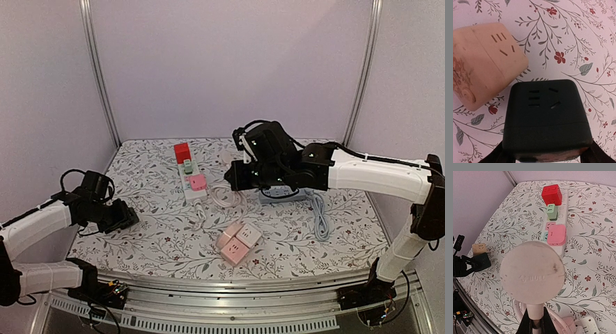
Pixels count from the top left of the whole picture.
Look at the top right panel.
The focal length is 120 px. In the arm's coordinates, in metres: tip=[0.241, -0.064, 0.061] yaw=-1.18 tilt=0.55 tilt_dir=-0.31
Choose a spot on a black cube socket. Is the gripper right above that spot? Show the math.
Black cube socket: pixel (545, 115)
Spot straight below the gripper: (547, 139)
Gap right in the picture ≈ -0.009 m
Gap up in the picture ≈ 0.031 m
Picture right, in the arm's axes = (cos(yaw), sin(yaw)) = (cos(-1.18), sin(-1.18)) = (0.381, -0.925)
Picture up, in the arm's axes = (-sin(yaw), cos(yaw)) = (0.925, 0.381)
Move = gap right × picture right + gap up × picture up = -0.009 × (0.381, -0.925) + 0.031 × (0.925, 0.381) = (0.025, 0.020) m
Goal = tip + move = (0.241, -0.064) + (0.025, 0.020) = (0.266, -0.044) m
Length of the move = √(0.025² + 0.020²) = 0.032 m
Lined up (within 0.02 m)? 0.032 ≥ 0.02, so no
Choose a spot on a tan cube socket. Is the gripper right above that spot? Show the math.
Tan cube socket: pixel (480, 61)
Spot straight below the gripper: (547, 139)
Gap right in the picture ≈ -0.049 m
Gap up in the picture ≈ 0.065 m
Picture right, in the arm's axes = (cos(yaw), sin(yaw)) = (cos(-1.18), sin(-1.18)) = (0.381, -0.925)
Picture up, in the arm's axes = (-sin(yaw), cos(yaw)) = (0.925, 0.381)
Move = gap right × picture right + gap up × picture up = -0.049 × (0.381, -0.925) + 0.065 × (0.925, 0.381) = (0.041, 0.070) m
Goal = tip + move = (0.241, -0.064) + (0.041, 0.070) = (0.282, 0.006) m
Length of the move = √(0.041² + 0.070²) = 0.081 m
Lined up (within 0.02 m)? 0.081 ≥ 0.02, so no
